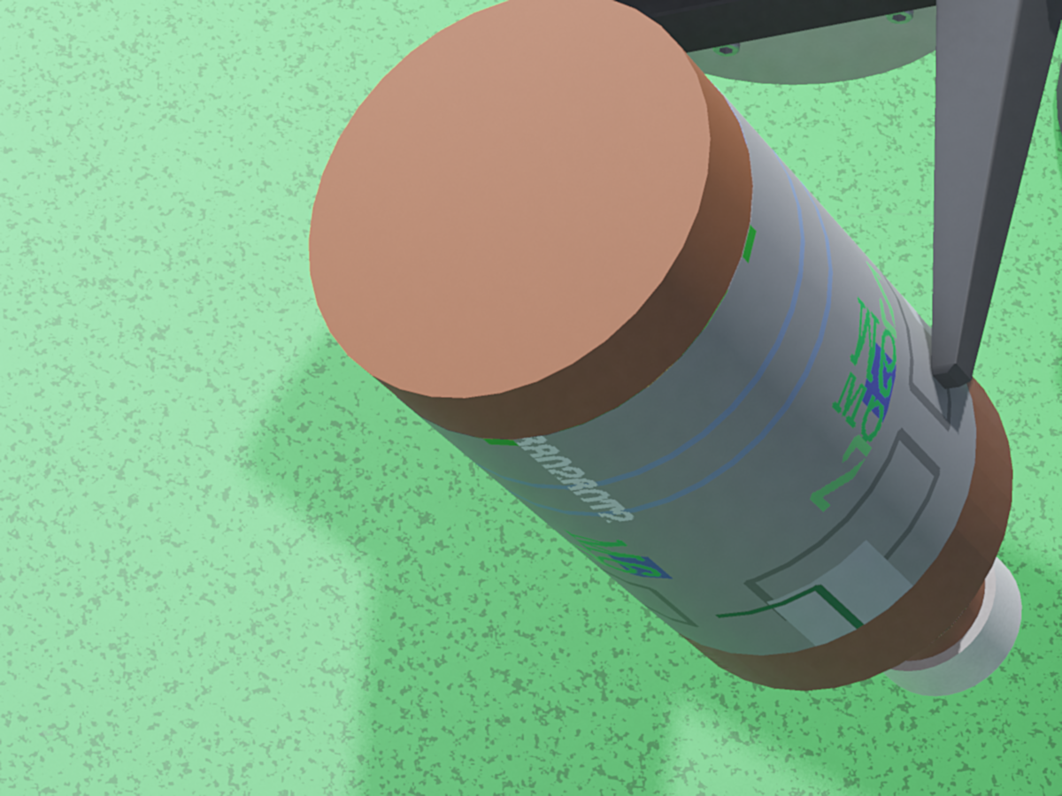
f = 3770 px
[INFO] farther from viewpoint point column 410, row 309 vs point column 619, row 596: Point column 619, row 596
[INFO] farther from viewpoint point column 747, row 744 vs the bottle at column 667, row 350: Point column 747, row 744
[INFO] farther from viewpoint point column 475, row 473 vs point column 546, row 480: Point column 475, row 473
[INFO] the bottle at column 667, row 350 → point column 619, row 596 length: 33.4 cm
